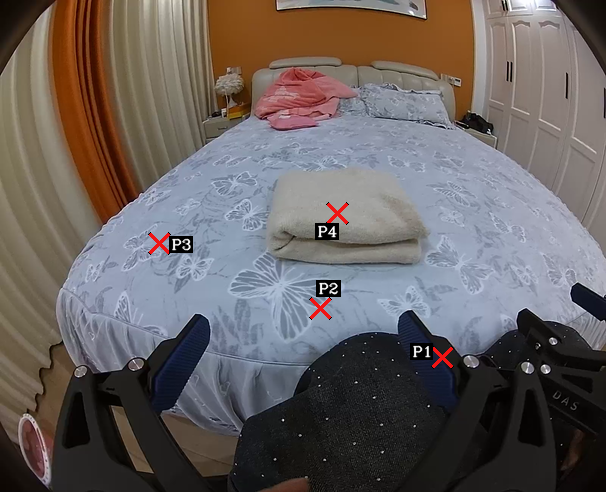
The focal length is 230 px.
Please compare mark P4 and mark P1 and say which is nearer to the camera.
mark P1
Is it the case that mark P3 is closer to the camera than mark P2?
no
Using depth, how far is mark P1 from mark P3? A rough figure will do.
468 millimeters
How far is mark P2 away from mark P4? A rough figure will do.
132 millimeters
